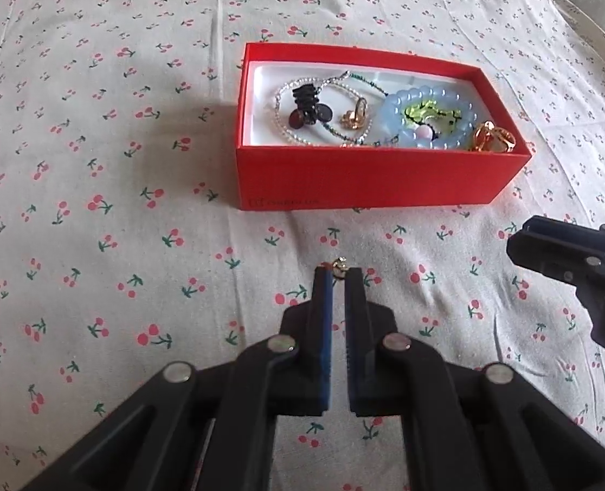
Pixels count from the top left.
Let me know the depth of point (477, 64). About 27.9 centimetres
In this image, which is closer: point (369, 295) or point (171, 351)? Point (171, 351)
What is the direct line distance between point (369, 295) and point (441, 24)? About 34.9 centimetres
